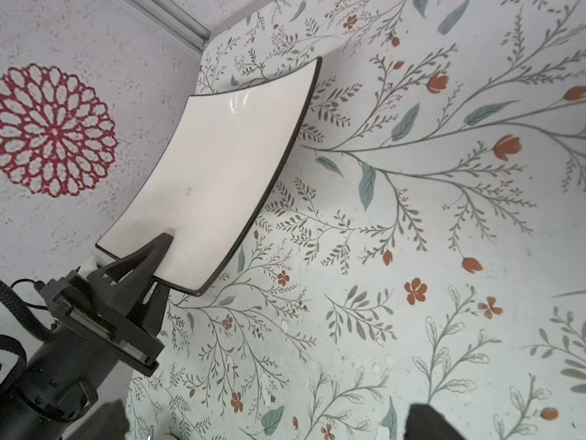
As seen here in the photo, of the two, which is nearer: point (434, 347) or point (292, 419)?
point (434, 347)

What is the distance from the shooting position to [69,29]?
0.47m

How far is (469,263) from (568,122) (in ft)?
0.31

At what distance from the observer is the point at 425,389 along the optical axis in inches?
8.88

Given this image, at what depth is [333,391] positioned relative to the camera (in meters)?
0.27

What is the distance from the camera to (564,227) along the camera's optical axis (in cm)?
20.2

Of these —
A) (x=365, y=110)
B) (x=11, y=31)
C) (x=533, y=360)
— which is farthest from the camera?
(x=11, y=31)

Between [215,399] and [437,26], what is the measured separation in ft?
1.27

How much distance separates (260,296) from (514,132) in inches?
9.63

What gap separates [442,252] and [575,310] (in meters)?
0.07

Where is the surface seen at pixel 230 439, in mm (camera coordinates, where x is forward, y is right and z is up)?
(324, -63, -204)

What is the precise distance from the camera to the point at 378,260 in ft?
0.88

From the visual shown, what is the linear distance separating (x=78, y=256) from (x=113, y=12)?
357mm

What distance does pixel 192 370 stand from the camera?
388 mm

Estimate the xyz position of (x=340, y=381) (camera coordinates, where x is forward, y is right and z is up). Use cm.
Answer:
(26.5, 3.6, -11.9)

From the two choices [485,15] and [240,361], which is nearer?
[485,15]

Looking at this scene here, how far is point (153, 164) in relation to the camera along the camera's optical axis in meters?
0.57

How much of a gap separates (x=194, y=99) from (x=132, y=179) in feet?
0.66

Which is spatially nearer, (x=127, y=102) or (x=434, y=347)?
(x=434, y=347)

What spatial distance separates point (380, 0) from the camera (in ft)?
1.09

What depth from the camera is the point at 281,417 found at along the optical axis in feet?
0.96

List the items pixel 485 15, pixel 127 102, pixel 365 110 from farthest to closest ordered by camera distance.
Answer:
pixel 127 102
pixel 365 110
pixel 485 15

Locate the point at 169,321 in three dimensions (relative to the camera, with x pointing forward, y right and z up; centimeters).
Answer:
(44.2, -16.8, -12.8)
